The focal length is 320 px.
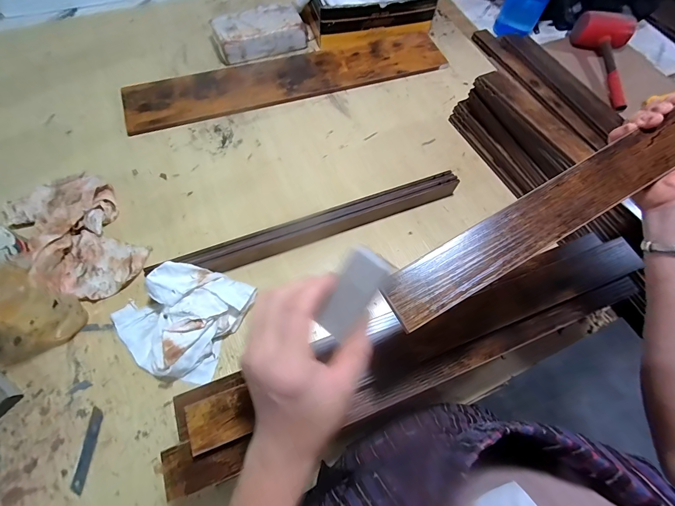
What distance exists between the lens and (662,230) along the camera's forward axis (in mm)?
270

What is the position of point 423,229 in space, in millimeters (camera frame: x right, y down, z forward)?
(163, -44, 605)

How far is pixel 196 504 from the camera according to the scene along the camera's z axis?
0.418 metres

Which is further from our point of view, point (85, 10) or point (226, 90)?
point (85, 10)

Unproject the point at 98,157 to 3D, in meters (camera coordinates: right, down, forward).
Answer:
(-0.472, -0.187, 0.631)

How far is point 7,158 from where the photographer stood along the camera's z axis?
621mm

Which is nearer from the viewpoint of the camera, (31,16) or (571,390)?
(31,16)

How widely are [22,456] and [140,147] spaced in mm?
534

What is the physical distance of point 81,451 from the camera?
43.5 cm

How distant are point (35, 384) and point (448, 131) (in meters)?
0.870

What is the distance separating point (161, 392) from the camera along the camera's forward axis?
18.58 inches

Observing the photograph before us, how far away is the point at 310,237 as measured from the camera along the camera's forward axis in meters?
0.567

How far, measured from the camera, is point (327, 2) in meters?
0.765

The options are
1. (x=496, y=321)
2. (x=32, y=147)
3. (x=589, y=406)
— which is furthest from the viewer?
(x=589, y=406)

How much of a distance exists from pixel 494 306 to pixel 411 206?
26.0 cm

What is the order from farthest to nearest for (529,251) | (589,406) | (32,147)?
(589,406) → (32,147) → (529,251)

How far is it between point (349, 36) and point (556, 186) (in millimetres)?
721

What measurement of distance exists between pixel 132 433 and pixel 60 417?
10.5 cm

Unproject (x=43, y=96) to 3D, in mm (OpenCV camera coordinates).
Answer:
(-646, -345, 704)

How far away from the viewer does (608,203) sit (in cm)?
25.8

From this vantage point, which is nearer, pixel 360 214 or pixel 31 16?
pixel 360 214

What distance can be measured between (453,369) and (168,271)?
41.2 cm

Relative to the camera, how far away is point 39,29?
804 mm
